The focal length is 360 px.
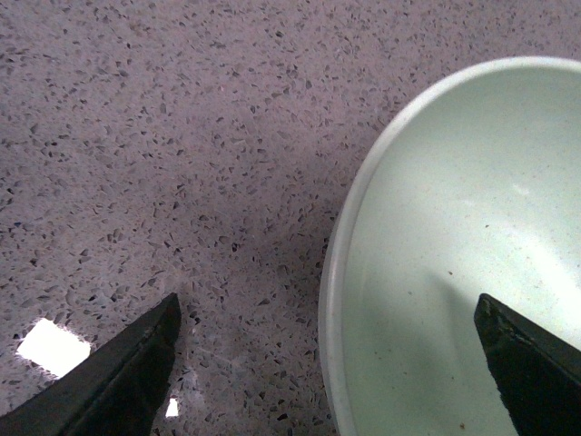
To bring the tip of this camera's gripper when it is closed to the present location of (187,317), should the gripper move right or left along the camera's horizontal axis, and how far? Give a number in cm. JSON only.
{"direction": "left", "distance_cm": 4.0}

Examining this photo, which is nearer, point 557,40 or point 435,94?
point 435,94

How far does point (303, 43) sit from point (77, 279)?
122 mm

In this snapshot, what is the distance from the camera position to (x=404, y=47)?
0.525 feet

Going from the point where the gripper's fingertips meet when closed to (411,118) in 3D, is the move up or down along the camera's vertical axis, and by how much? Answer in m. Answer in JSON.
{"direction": "up", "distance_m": 0.044}

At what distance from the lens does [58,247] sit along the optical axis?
0.108 meters

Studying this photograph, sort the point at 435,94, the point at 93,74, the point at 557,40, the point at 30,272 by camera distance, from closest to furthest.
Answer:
the point at 435,94
the point at 30,272
the point at 93,74
the point at 557,40

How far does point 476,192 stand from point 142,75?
0.411 feet

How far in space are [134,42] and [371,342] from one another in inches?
5.32

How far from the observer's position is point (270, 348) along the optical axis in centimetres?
11.3

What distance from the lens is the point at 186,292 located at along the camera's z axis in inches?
4.43

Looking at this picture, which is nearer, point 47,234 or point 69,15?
point 47,234

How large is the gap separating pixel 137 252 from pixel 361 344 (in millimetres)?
75

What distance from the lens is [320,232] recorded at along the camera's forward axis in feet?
0.417

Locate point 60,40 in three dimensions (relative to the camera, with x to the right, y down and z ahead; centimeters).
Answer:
(-8.2, -6.5, 12.7)

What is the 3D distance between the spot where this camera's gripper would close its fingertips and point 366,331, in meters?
0.023

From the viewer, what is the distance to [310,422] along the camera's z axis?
10.9cm

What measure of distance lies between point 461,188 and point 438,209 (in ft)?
0.035

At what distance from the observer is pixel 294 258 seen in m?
0.122

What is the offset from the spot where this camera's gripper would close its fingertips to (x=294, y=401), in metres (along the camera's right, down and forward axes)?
(-0.007, 0.032, 0.010)

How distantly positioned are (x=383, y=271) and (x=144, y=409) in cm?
7.9

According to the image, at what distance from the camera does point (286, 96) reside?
14.0cm

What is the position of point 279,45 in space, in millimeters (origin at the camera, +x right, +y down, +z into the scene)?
(-5, -72, 146)

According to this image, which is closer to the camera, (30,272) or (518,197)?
(30,272)

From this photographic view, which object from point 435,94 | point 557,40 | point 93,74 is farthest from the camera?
point 557,40

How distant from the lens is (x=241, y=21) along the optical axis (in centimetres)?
14.6

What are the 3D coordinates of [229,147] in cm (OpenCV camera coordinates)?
(-2.2, -2.7, 12.9)
